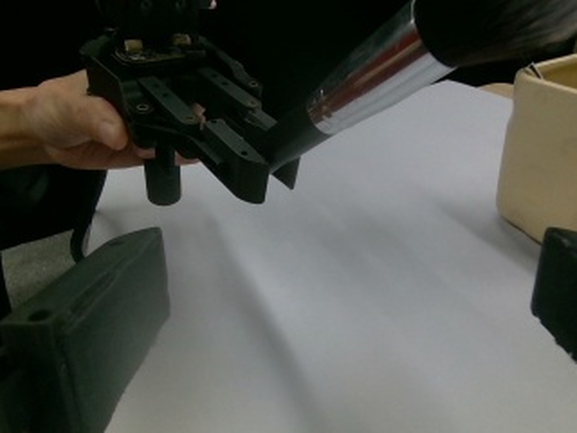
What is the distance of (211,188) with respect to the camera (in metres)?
0.399

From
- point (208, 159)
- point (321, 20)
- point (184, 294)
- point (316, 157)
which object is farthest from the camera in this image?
point (321, 20)

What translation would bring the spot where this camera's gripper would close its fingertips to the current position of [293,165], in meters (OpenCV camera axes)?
(-0.014, -0.030, 0.070)

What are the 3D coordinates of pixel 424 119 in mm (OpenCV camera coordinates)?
(165, -117, 462)

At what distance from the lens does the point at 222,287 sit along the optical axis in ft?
0.908

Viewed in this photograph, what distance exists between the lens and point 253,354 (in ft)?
0.741

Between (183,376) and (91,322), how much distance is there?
0.175 meters

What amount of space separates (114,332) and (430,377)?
0.173 meters

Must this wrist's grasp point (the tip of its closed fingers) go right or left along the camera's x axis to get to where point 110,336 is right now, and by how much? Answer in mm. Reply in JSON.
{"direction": "left", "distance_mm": 47}

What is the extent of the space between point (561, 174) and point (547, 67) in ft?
0.250

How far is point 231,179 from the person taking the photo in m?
0.176

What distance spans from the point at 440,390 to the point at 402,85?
15.4 centimetres

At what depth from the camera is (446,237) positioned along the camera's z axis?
282mm

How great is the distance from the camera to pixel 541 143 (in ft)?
0.740

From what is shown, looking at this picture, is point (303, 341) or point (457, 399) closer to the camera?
point (457, 399)

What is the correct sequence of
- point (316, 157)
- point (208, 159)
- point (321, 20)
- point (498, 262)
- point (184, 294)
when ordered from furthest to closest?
point (321, 20)
point (316, 157)
point (184, 294)
point (498, 262)
point (208, 159)

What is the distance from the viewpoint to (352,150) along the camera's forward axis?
1.390ft

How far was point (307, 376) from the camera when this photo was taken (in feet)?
0.684

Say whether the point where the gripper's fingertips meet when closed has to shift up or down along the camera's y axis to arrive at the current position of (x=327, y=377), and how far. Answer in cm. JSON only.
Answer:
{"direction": "down", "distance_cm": 7.9}

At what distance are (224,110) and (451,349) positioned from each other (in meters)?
0.179

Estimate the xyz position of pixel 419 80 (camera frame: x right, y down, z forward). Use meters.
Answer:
(0.035, -0.037, 0.103)

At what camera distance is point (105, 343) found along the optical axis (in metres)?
0.068

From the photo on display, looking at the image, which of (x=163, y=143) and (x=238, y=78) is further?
(x=238, y=78)

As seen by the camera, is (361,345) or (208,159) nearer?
(208,159)

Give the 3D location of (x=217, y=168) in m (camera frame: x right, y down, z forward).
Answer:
(-0.031, -0.021, 0.178)

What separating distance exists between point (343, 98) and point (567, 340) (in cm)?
8.7

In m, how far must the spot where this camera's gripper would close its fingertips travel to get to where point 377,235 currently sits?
0.192
